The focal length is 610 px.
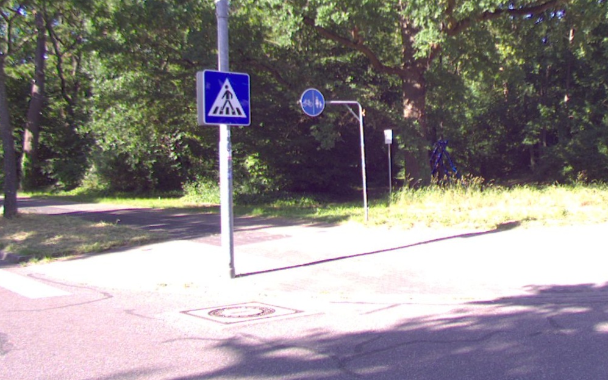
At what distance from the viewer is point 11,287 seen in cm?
914

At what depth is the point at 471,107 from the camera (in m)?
22.2

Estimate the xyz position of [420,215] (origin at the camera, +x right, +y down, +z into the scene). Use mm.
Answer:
(2955, 627, 15101)

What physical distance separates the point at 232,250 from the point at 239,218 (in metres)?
6.08

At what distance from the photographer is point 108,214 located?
21.0 metres

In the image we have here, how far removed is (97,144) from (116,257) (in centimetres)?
2164

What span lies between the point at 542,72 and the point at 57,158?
31303 mm

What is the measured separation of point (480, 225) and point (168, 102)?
1348 centimetres

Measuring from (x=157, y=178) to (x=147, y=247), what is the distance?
2005 centimetres

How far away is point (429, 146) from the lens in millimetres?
21190

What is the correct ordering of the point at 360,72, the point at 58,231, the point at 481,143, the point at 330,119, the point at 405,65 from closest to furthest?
the point at 58,231
the point at 330,119
the point at 405,65
the point at 360,72
the point at 481,143

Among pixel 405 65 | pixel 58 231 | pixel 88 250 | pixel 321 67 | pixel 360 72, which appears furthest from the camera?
pixel 360 72

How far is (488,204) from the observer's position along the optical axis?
17224 millimetres

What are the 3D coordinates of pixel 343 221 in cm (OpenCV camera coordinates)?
(103, 75, 1535)

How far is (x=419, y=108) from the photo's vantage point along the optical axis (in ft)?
75.4

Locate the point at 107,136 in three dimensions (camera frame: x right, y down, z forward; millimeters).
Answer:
(-8162, -2225, 27028)

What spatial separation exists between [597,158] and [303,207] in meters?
13.9

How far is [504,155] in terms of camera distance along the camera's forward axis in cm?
4186

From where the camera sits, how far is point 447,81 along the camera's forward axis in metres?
22.1

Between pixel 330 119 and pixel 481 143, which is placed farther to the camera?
pixel 481 143

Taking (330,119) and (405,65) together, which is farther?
(405,65)

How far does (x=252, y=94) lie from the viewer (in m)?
9.38

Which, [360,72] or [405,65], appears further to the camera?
[360,72]
